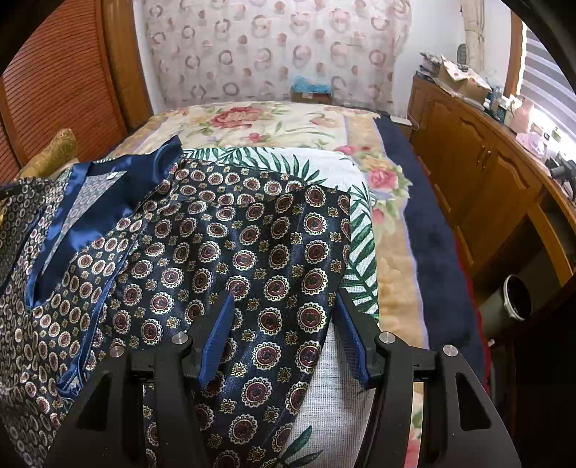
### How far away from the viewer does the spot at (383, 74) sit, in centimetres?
Depth: 140.3 centimetres.

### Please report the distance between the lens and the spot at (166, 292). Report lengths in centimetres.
The camera is 12.5 centimetres from the spot at (166, 292).

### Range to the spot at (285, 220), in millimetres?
That's 145 millimetres.

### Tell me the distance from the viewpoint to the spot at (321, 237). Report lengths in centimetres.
The spot at (321, 237) sits about 13.0 centimetres away.

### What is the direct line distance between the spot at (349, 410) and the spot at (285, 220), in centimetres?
That's roughly 11.9 centimetres.

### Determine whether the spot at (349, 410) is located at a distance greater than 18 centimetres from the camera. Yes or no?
No.

